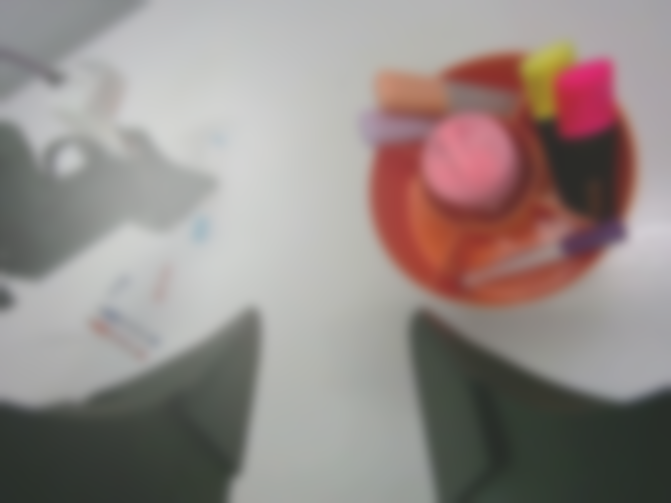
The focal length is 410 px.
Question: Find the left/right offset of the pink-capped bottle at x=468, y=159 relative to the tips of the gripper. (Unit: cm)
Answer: 5.8 to the right

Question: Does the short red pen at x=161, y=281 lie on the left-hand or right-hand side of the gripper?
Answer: left

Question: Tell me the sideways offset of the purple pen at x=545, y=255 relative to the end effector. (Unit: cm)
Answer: 11.5 to the right

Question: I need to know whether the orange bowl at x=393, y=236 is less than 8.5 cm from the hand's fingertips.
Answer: No.

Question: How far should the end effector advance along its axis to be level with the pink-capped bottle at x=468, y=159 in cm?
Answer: 6.8

